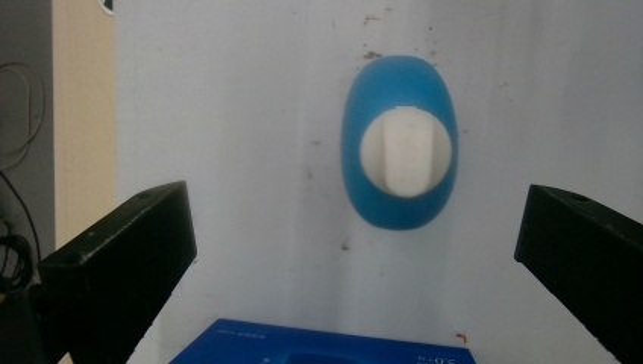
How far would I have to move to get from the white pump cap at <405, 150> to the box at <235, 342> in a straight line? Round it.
About 26 cm.
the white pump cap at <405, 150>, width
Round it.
About 3 cm.
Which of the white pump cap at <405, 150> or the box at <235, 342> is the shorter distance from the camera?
The white pump cap.
